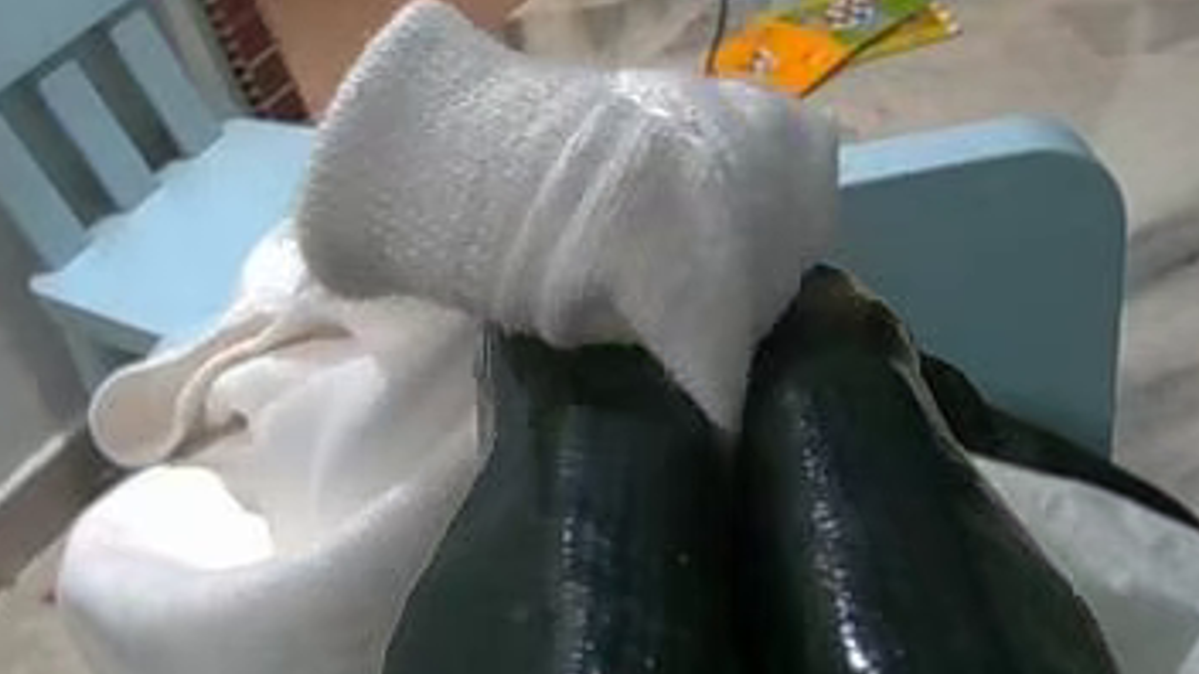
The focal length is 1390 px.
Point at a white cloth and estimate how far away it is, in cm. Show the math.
Position in the image: (577, 205)
Endpoints: (525, 327), (615, 73)
Span in pixels = √((615 - 525)² + (327 - 73)²) = 269 px
Actual span ≈ 1.6 cm
Depth = focal length × actual span / span in pixels = 1390 × 1.6 / 269 = 8.3 cm
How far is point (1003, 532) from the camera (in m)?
0.064
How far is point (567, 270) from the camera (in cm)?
7.6
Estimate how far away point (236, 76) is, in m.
1.450
